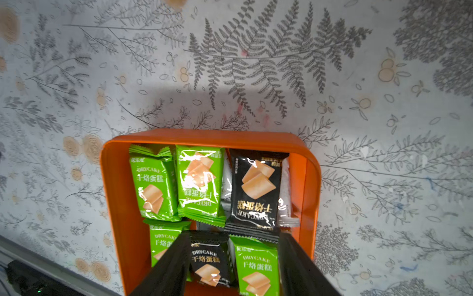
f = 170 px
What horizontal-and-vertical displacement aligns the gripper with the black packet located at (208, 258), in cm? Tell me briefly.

Just 2.8 centimetres left and 8.8 centimetres down.

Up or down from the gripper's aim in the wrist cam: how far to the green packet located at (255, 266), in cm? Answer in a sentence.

The green packet located at (255, 266) is 8.8 centimetres down.

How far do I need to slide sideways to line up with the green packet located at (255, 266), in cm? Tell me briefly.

Roughly 2.1 centimetres right for the green packet located at (255, 266).

